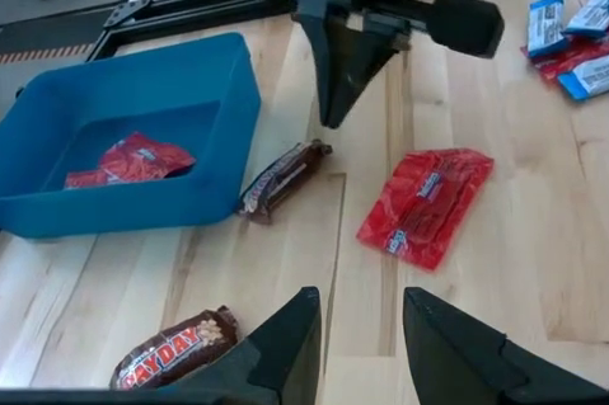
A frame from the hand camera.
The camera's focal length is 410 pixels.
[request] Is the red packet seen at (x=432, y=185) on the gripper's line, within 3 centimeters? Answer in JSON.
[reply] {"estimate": false}
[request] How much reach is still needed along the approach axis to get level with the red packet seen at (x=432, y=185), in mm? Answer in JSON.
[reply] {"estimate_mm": 204}
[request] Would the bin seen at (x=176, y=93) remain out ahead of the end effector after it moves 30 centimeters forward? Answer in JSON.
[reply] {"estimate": true}
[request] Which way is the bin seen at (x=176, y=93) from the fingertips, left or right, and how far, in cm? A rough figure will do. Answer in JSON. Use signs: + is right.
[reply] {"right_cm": -17}
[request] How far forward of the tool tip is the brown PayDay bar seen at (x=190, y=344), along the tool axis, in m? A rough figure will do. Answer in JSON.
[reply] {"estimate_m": 0.13}
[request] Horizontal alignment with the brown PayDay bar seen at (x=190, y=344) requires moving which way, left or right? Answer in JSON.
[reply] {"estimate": "left"}
